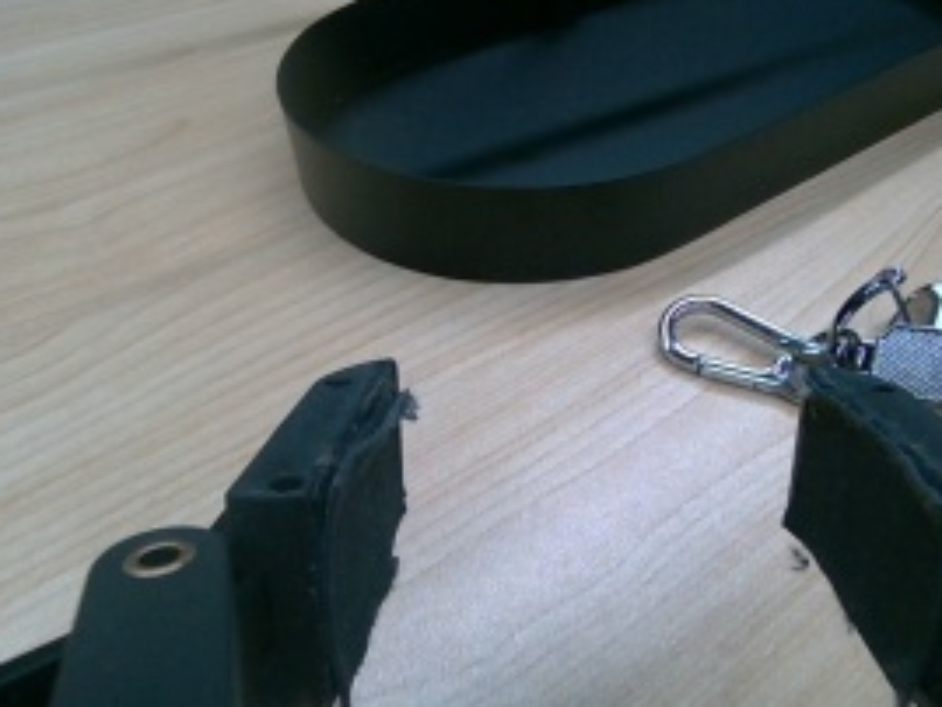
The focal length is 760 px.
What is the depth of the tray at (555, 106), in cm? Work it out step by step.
True span: about 21.6 cm
Edge pixels: (288, 117), (922, 117)
Apparent span = 922 - 288 = 634 px
Depth = focal length * true span / apparent span = 760 * 21.6 / 634 = 25.9 cm
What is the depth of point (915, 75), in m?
0.247
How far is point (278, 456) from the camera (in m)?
0.077
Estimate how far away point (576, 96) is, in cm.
28.1
